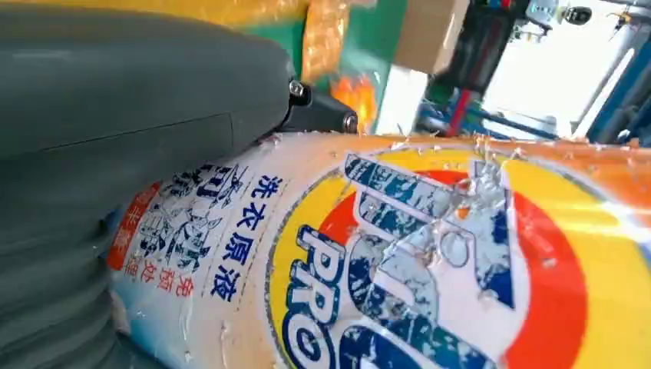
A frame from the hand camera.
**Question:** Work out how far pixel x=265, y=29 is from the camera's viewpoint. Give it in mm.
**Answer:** 405 millimeters

